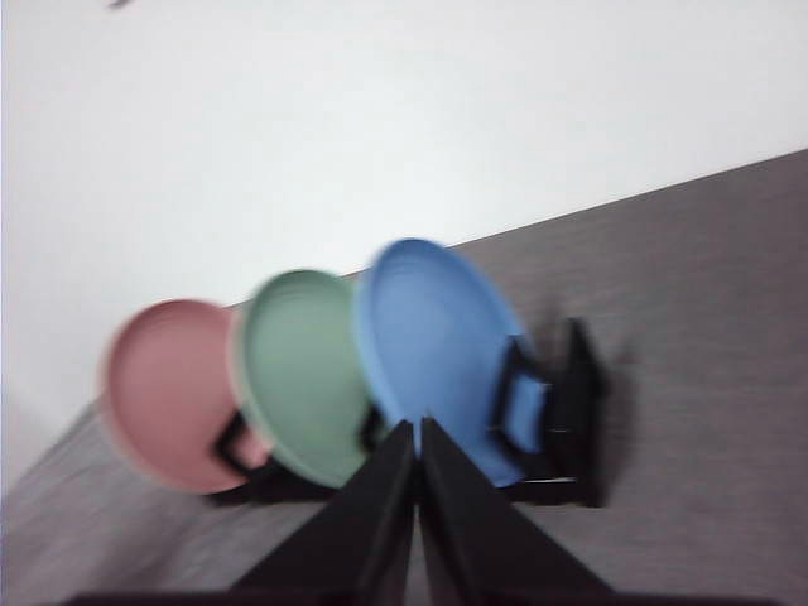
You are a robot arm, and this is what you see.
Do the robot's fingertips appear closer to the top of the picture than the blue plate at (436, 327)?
no
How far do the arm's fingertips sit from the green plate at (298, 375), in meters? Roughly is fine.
0.38
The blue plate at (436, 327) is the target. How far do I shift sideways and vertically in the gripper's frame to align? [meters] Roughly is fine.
right by 0.02, down by 0.12
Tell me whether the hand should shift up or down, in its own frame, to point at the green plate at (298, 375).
down
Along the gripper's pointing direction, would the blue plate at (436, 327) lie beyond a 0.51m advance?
no
